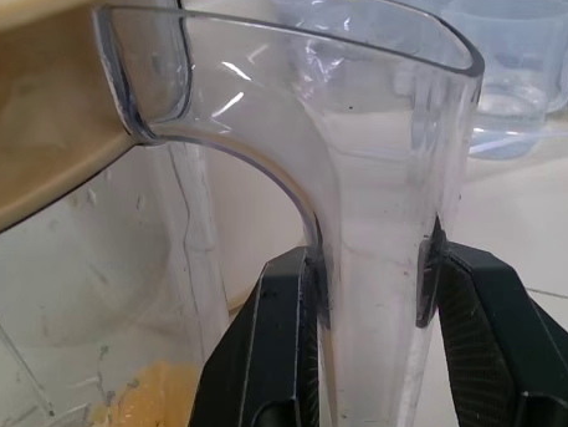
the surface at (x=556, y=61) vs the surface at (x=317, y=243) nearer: The surface at (x=317, y=243).
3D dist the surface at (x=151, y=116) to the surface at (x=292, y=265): 0.035 metres.
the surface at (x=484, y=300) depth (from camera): 0.068 metres.
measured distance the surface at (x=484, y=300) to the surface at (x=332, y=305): 0.031 metres.
